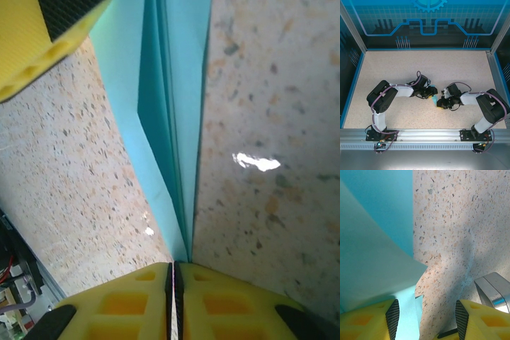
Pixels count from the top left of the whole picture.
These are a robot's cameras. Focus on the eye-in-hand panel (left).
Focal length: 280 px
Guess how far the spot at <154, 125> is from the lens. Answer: 7.7 cm.
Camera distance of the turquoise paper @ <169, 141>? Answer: 7.5 cm.
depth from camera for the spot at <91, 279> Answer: 18.7 cm.
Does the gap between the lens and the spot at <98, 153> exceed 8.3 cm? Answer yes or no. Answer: Yes.
